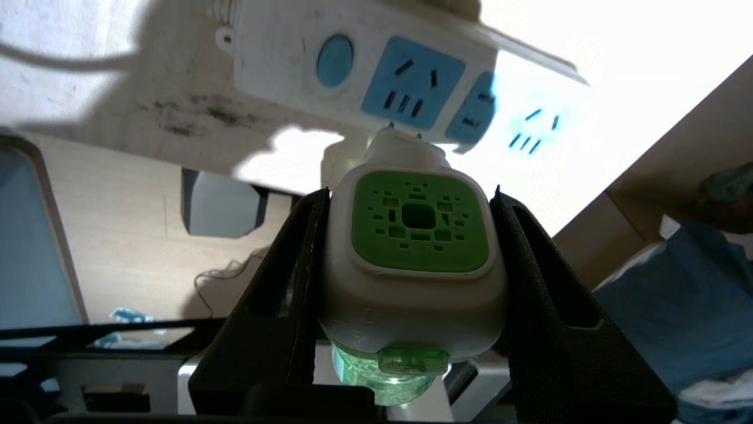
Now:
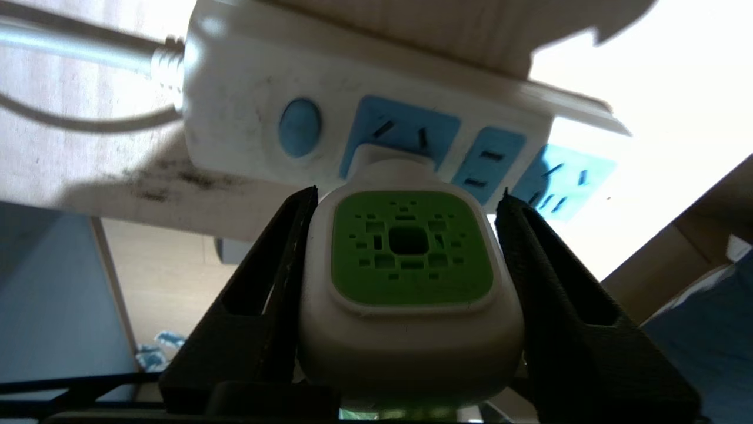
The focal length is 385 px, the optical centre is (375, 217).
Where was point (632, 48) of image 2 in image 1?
[599, 18]
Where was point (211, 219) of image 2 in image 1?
[229, 154]
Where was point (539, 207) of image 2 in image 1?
[519, 150]
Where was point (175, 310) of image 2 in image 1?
[133, 286]
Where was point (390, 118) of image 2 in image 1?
[410, 57]
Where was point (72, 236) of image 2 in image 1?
[21, 205]
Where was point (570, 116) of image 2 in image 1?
[550, 68]
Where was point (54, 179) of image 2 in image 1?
[88, 108]
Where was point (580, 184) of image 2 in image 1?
[553, 128]
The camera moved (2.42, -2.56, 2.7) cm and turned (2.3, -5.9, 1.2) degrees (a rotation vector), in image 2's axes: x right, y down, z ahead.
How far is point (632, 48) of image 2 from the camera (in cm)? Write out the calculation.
In image 1: (599, 18)
Lens distortion: small
With the camera's turn undone = (599, 18) rotated by (-2.3, 5.9, -1.2) degrees = (646, 19)
Shift in y = 19 - 48 = -29 px
Pixels from centre = 19 - 217 = -198 px
Depth = (focal length × move down - pixels from centre × move ahead) / shift = (385 × (-2.56) - (-198) × 2.7) / (-29) = (-985.6 - (-534.6)) / (-29) = -451 / (-29) = 15.6 cm
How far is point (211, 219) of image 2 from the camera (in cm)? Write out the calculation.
In image 1: (229, 154)
Lens distortion: small
With the camera's turn undone = (229, 154) rotated by (-2.3, 5.9, -1.2) degrees = (272, 174)
Shift in x = 272 - 211 = 61 px
Pixels from centre = 272 - 375 = -103 px
Depth = (focal length × move right - pixels from centre × move ahead) / shift = (385 × 2.42 - (-103) × 2.7) / 61 = (931.7 - (-278.1)) / 61 = 1209.8 / 61 = 19.8 cm
